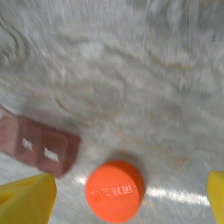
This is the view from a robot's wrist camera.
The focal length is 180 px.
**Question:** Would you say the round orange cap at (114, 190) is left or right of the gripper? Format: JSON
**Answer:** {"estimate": "left"}

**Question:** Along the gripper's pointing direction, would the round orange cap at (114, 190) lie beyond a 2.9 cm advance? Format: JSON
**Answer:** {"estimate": true}

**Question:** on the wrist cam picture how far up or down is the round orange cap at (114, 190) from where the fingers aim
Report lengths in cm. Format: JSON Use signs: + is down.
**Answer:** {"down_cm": 5.1}

